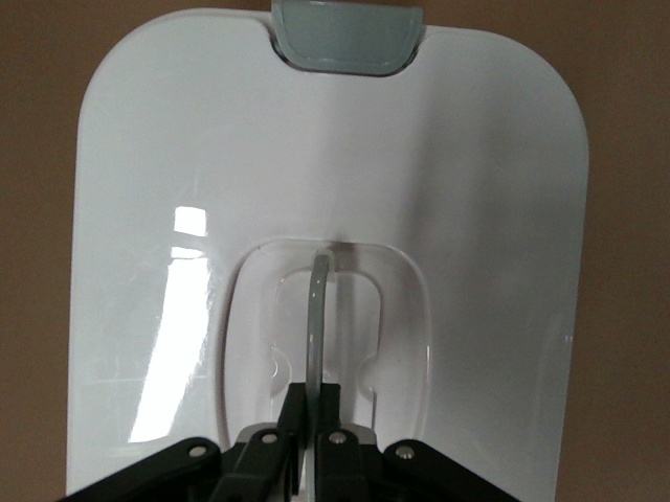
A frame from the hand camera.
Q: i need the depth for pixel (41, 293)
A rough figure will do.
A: 31 centimetres.
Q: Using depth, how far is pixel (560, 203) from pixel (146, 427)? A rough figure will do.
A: 28 centimetres.
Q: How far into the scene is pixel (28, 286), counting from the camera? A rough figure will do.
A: 31 centimetres.
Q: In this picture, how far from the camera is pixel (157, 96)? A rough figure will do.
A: 23 centimetres.
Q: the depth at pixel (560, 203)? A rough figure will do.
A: 25 centimetres.
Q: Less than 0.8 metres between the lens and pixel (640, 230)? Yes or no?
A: Yes.
